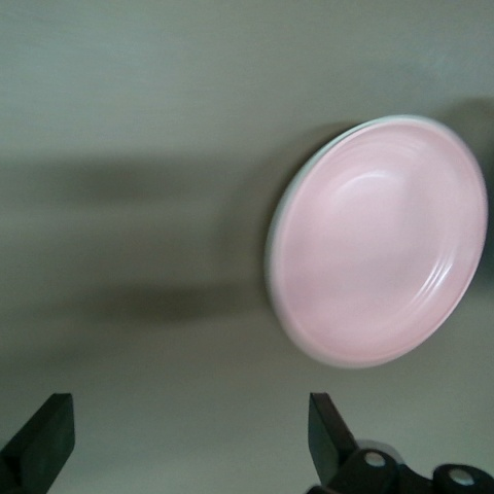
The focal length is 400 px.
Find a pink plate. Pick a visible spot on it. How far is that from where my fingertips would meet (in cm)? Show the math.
Where the fingertips would meet: pixel (192, 402), depth ≈ 16.4 cm
Pink plate: pixel (379, 242), depth ≈ 32.7 cm
Ahead = object depth - fingertip depth = 32.7 - 16.4 = 16.3 cm
Right of the fingertips ≈ 14.3 cm
Down from the fingertips ≈ -7.0 cm
Straight-line distance = √(ahead² + right² + down²) = √(16.3² + 14.3² + (-7.0)²) = 22.8 cm
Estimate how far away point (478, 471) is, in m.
0.095
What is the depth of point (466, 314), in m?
0.399
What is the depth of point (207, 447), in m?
0.365
